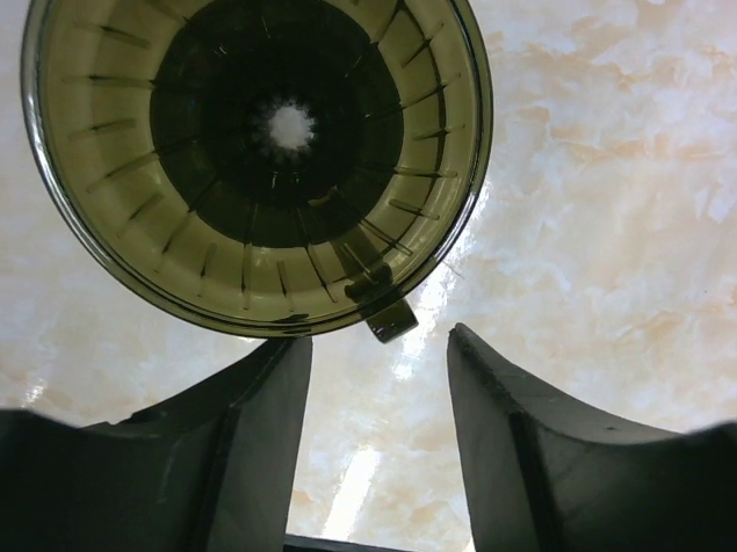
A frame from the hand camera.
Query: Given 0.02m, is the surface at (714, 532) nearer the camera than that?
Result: no
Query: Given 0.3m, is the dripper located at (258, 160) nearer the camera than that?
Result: yes
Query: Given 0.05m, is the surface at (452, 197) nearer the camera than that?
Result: no
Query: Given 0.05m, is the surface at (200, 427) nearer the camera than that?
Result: no
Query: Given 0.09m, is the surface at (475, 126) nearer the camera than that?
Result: no
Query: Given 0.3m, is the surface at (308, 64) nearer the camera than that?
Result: yes
